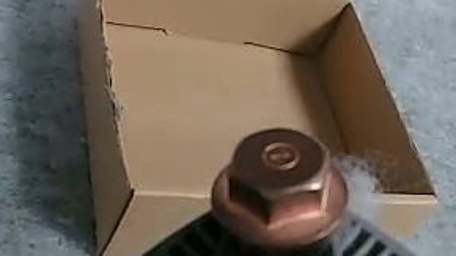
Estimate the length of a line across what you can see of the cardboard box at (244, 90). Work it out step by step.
True size ≈ 16.1 cm
Edge pixels: (86, 103), (382, 79)
Apparent size = √((382 − 86)² + (103 − 79)²) = 297 px
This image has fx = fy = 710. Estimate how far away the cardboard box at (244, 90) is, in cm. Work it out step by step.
Distance = focal length × true size / apparent size = 710 × 16.1 / 297 = 38.5 cm
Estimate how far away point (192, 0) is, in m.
0.392
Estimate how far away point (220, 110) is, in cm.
38.6
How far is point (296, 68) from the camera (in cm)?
43.9
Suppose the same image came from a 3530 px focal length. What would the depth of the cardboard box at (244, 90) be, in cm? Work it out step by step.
Distance = focal length × true size / apparent size = 3530 × 16.1 / 297 = 191.4 cm
